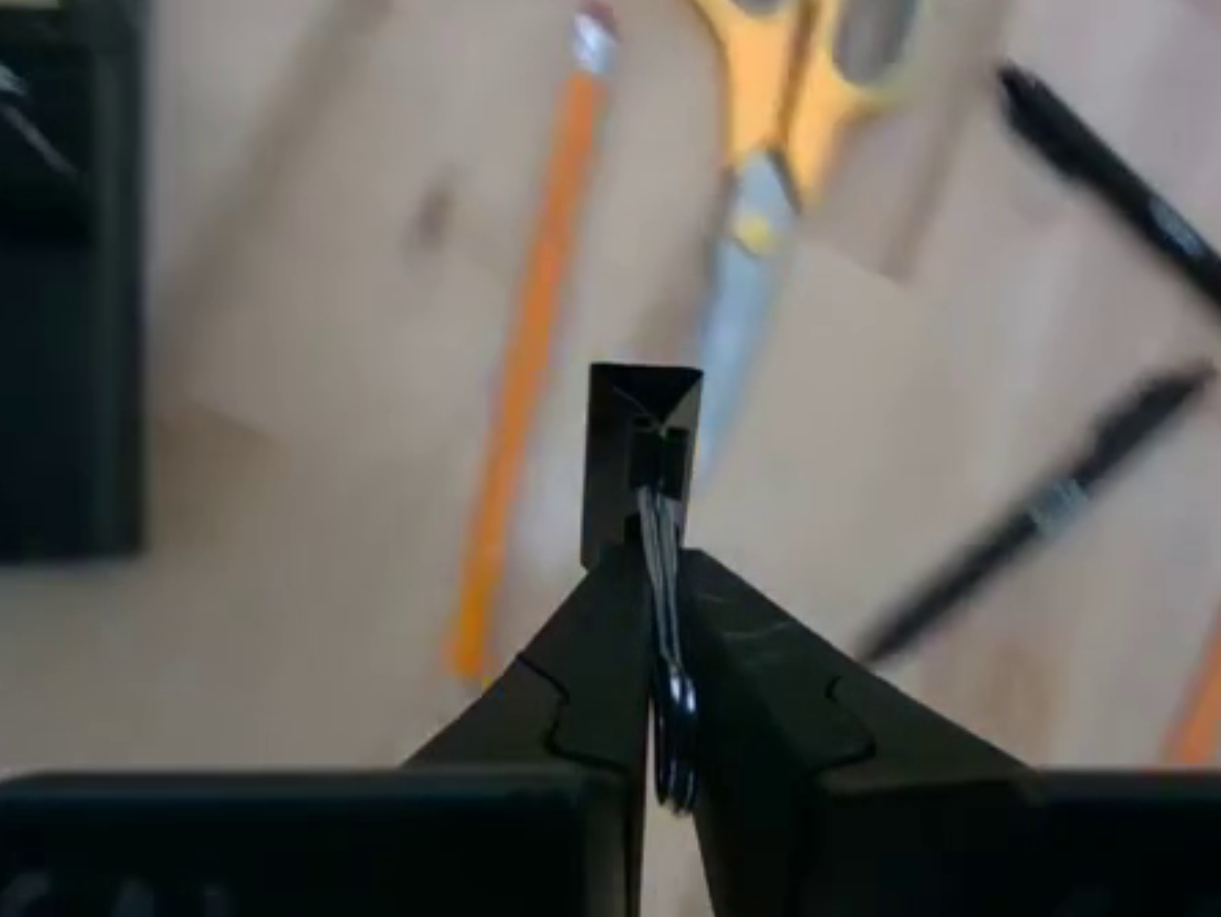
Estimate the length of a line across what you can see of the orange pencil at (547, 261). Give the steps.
True size ≈ 17.3 cm
Edge pixels: (461, 676), (601, 4)
Size in the image = √((601 - 461)² + (676 - 4)²) = 686 px
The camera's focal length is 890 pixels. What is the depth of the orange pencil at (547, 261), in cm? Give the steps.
Depth = focal length × true size / size in the image = 890 × 17.3 / 686 = 22.4 cm
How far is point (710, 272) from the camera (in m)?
0.230
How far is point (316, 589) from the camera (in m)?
0.203
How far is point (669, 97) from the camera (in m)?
0.232
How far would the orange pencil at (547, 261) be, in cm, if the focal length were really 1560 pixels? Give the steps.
Depth = focal length × true size / size in the image = 1560 × 17.3 / 686 = 39.3 cm
